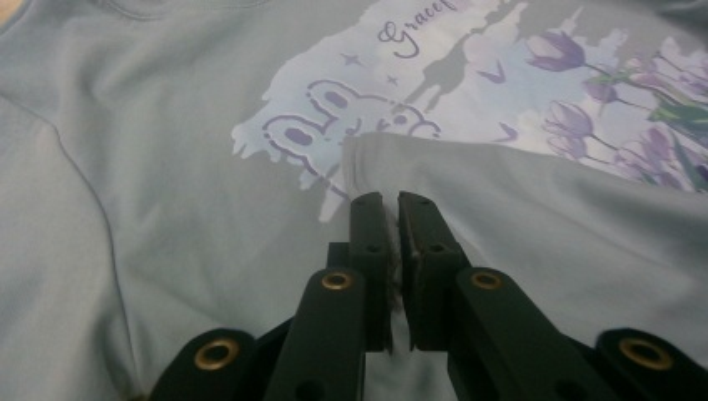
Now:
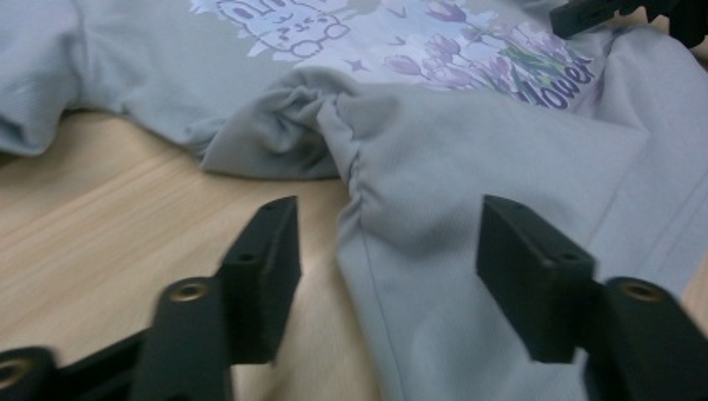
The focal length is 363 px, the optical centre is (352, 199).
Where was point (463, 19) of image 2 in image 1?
[581, 59]
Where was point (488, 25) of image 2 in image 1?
[618, 62]
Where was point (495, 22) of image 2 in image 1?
[626, 52]
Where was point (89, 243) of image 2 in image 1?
out of view
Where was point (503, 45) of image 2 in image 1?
[651, 101]
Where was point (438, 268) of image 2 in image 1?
out of view
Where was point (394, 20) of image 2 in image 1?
[492, 92]
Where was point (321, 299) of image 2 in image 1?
out of view
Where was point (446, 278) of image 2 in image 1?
out of view
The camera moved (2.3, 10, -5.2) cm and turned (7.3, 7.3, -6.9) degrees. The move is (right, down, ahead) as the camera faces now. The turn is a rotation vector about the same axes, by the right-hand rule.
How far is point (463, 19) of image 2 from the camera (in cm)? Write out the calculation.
Match in image 1: (581, 59)
Lens distortion: small
Corrected for the turn = (581, 59) rotated by (-7.3, -7.3, 6.9) degrees = (525, 140)
Shift in y = 140 - 19 = 121 px
Pixels from centre = 140 - 199 = -59 px
Depth = (focal length · move down - pixels from centre · move ahead) / shift = (363 · 10 - (-59) · (-5.2)) / 121 = (3630 - 306.8) / 121 = 3323.2 / 121 = 27.5 cm
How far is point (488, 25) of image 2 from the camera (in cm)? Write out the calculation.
Match in image 1: (618, 62)
Lens distortion: small
Corrected for the turn = (618, 62) rotated by (-7.3, -7.3, 6.9) degrees = (556, 147)
Shift in y = 147 - 25 = 122 px
Pixels from centre = 147 - 199 = -52 px
Depth = (focal length · move down - pixels from centre · move ahead) / shift = (363 · 10 - (-52) · (-5.2)) / 122 = (3630 - 270.4) / 122 = 3359.6 / 122 = 27.5 cm
